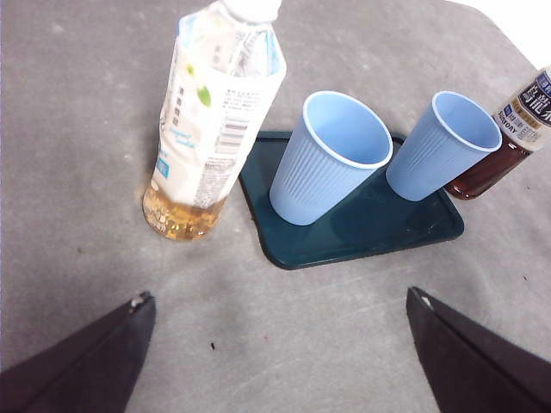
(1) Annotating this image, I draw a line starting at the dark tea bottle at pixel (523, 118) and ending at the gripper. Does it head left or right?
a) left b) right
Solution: a
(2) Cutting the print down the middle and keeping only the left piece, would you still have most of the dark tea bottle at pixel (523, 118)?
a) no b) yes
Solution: a
